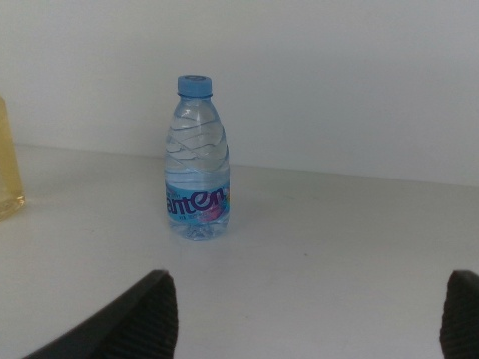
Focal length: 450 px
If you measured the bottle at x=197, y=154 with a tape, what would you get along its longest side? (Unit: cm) 16.9cm
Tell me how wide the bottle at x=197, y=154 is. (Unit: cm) 6.3cm
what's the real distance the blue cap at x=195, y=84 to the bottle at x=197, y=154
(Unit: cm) 6.7cm
